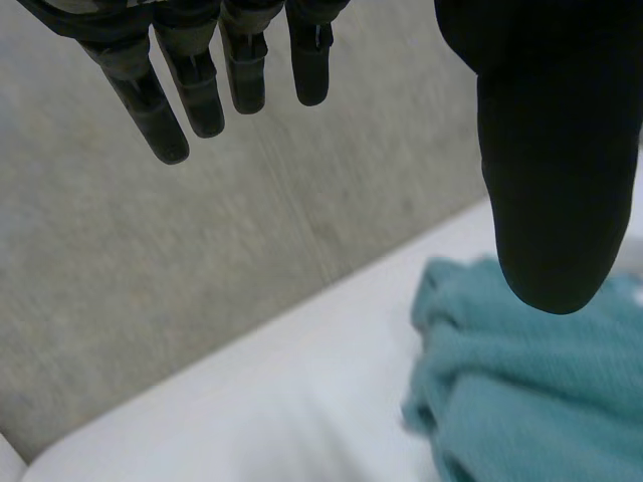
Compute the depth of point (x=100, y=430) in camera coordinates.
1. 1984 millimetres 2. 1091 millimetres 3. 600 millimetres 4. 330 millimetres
3. 600 millimetres
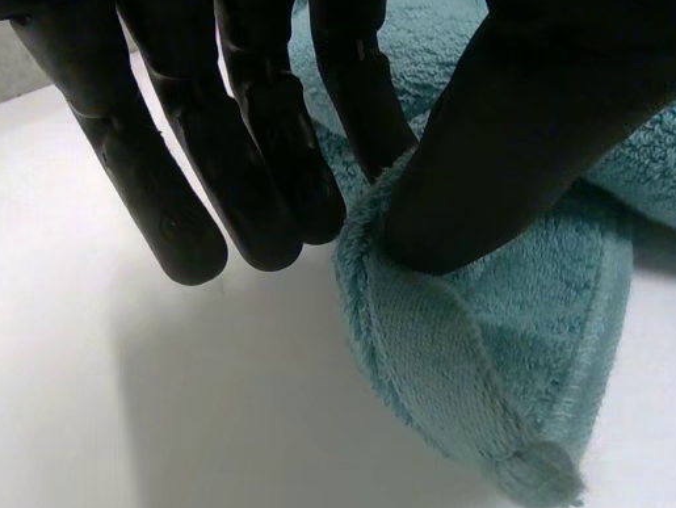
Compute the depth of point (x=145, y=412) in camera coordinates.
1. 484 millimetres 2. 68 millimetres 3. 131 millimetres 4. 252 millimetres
4. 252 millimetres
